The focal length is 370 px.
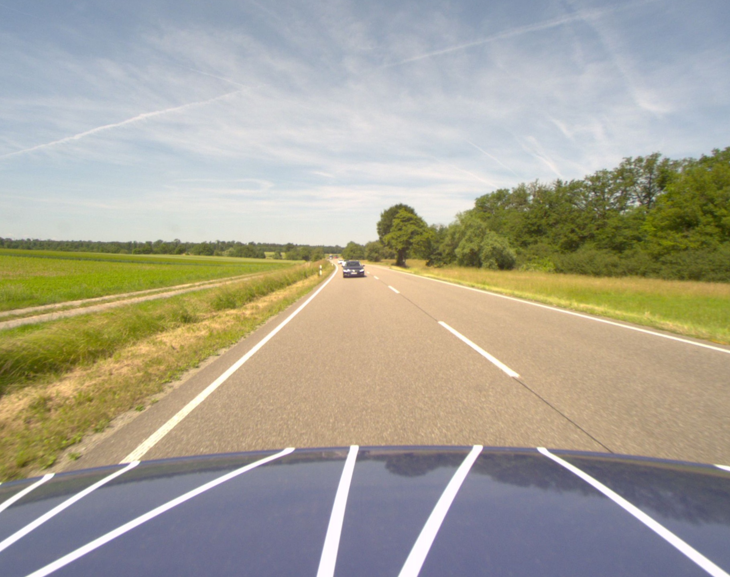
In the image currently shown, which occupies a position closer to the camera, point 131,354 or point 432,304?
point 131,354

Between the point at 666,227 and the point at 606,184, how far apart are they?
1745cm

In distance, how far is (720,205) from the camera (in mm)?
50922

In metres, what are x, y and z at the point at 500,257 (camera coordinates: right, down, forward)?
(26.26, -6.07, 71.88)

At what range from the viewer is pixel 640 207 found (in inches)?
2474

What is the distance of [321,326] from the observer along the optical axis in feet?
30.9

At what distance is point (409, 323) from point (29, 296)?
14008 mm

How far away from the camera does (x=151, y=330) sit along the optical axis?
813 centimetres

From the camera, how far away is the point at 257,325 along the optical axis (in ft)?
33.2

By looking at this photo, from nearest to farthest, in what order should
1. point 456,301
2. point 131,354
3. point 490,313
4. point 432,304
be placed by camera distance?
point 131,354 → point 490,313 → point 432,304 → point 456,301

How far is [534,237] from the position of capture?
8010cm

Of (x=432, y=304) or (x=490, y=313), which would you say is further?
(x=432, y=304)

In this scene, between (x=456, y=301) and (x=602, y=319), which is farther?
(x=456, y=301)

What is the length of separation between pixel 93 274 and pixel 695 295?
45.7 meters

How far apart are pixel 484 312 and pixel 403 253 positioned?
6419 cm

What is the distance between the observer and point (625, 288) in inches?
1055

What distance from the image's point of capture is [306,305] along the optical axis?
45.1ft

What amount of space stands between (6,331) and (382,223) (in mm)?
69973

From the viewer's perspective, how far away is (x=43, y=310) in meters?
12.5

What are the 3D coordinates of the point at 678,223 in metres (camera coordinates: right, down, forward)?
(45.77, -9.59, 54.23)

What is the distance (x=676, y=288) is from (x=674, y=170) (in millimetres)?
47362

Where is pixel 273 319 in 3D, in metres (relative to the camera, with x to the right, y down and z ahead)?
(-2.74, 0.88, 10.82)

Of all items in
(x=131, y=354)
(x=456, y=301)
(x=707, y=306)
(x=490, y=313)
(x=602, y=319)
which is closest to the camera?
(x=131, y=354)
